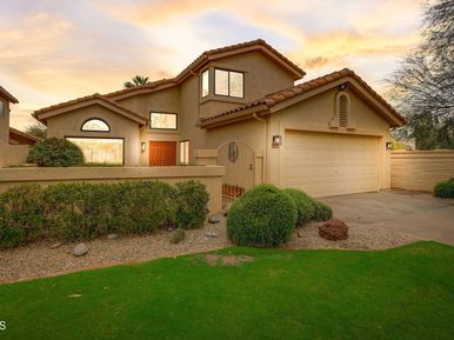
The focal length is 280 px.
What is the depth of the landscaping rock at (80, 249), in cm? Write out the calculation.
Endpoints: (72, 249), (89, 249)
Physical size ≈ 32.3 cm
Size in the image = 89 - 72 = 17 px
Depth = focal length * physical size / size in the image = 280 * 32.3 / 17 = 532.0 cm
